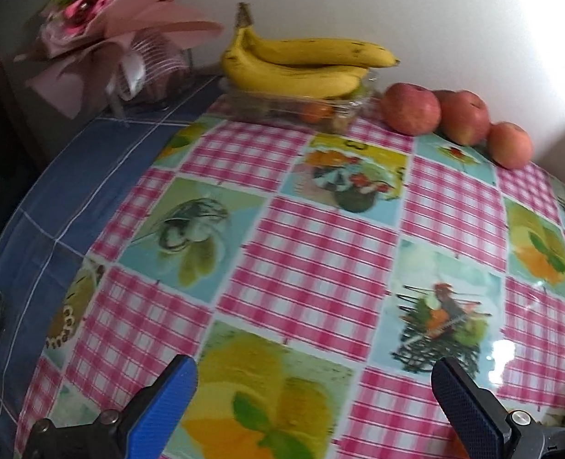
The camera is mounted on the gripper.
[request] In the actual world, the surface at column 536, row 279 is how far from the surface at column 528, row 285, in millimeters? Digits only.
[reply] 18
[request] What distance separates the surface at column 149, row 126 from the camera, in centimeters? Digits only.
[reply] 38.2
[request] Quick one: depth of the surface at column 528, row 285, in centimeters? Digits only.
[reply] 20.5
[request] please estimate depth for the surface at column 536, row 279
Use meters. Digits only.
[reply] 0.207
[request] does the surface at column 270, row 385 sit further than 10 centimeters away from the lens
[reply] Yes.
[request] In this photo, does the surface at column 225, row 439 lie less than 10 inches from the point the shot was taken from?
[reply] Yes.
